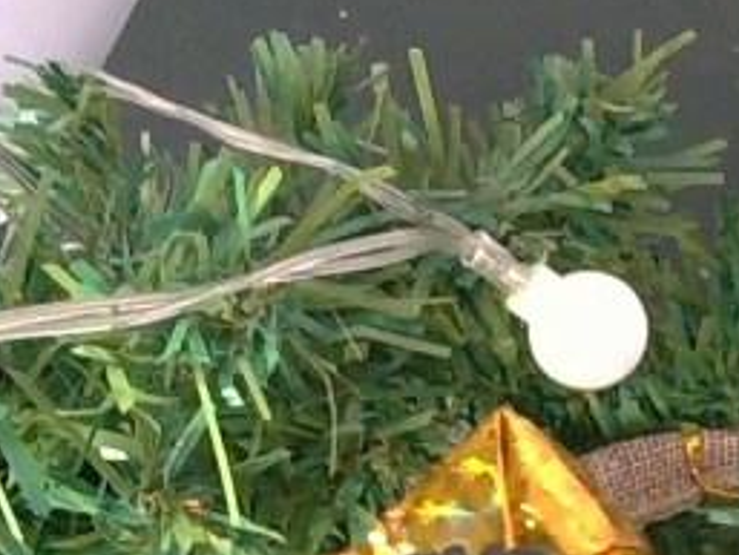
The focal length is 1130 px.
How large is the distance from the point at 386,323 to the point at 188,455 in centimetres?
3.2

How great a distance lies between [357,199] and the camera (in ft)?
0.46

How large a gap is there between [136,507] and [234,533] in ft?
0.04

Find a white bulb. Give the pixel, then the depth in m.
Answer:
[585, 326], 0.142 m

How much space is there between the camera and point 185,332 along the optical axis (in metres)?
0.12

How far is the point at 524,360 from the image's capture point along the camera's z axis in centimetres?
15.1

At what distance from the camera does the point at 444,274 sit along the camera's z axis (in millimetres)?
147

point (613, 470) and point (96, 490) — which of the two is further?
point (613, 470)

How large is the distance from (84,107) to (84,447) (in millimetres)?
103

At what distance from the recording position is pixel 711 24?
1.781ft

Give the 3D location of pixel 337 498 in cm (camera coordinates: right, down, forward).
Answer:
(-0.4, 2.6, 13.5)

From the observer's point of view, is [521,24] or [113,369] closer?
[113,369]

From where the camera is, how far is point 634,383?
0.667ft

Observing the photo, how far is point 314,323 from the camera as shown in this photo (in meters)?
0.13

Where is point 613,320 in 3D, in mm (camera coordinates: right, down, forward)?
(31, 5, 141)

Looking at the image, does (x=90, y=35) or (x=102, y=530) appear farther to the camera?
(x=90, y=35)

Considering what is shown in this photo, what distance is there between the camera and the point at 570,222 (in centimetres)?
15.8
